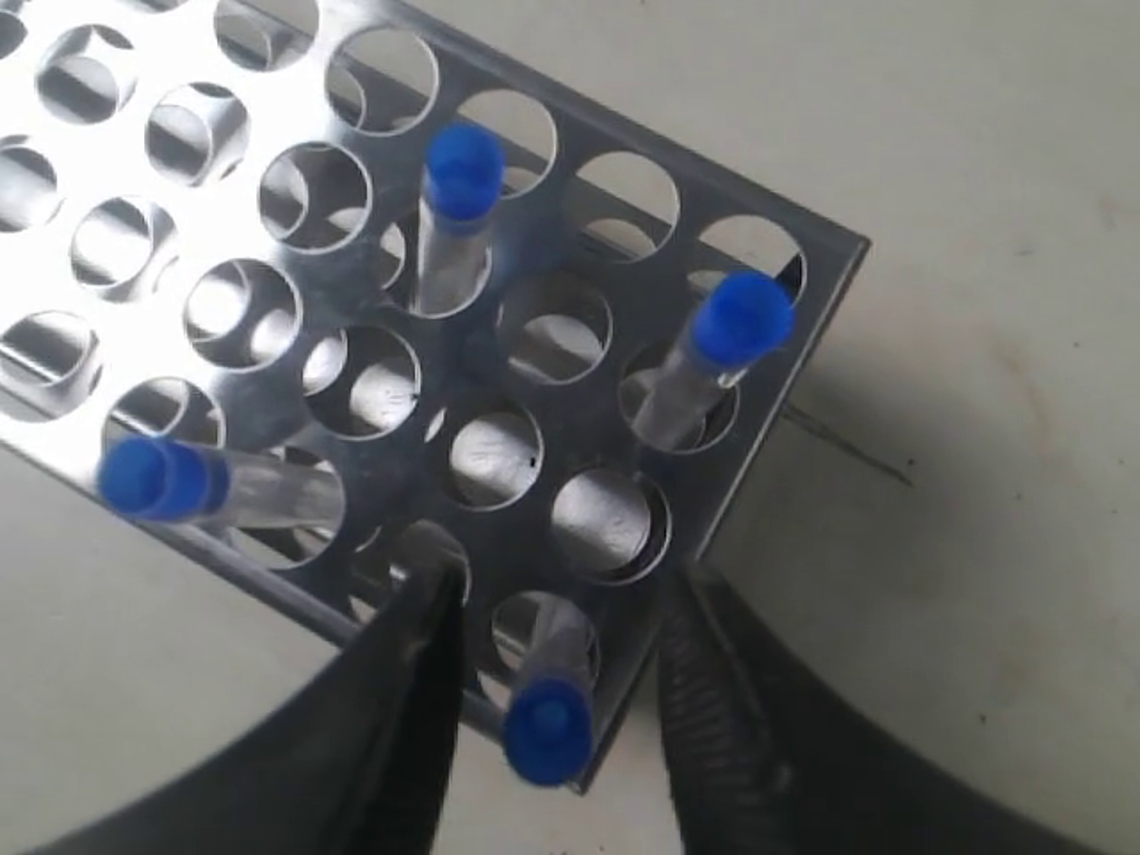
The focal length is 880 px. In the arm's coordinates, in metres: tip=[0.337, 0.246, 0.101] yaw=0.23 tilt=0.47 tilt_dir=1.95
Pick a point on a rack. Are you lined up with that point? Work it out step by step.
Rack: pixel (820, 260)
Where the gripper would land: (574, 592)
Offset right in the picture: about 0.044 m
Offset up in the picture: about 0.060 m
Picture right, in the arm's axes = (cos(yaw), sin(yaw)) = (cos(0.23), sin(0.23)) = (0.974, 0.228)
Picture up, in the arm's axes = (-sin(yaw), cos(yaw)) = (-0.228, 0.974)
Move = offset right * picture right + offset up * picture up = 0.044 * (0.974, 0.228) + 0.060 * (-0.228, 0.974) = (0.029, 0.068) m
Goal = tip + move = (0.337, 0.246) + (0.029, 0.068) = (0.366, 0.314) m
Length of the move = sqrt(0.029^2 + 0.068^2) = 0.074 m
Lined up (within 0.02 m)? 0.074 >= 0.02, so no
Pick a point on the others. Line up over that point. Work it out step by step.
Others: pixel (159, 480)
Where the gripper would land: (574, 592)
Offset right in the picture: about -0.057 m
Offset up in the picture: about 0.017 m
Picture right, in the arm's axes = (cos(yaw), sin(yaw)) = (cos(0.23), sin(0.23)) = (0.974, 0.228)
Picture up, in the arm's axes = (-sin(yaw), cos(yaw)) = (-0.228, 0.974)
Move = offset right * picture right + offset up * picture up = -0.057 * (0.974, 0.228) + 0.017 * (-0.228, 0.974) = (-0.059, 0.004) m
Goal = tip + move = (0.337, 0.246) + (-0.059, 0.004) = (0.278, 0.250) m
Length of the move = sqrt((-0.059)^2 + 0.004^2) = 0.059 m
Lined up already (within 0.02 m)? 0.059 >= 0.02, so no
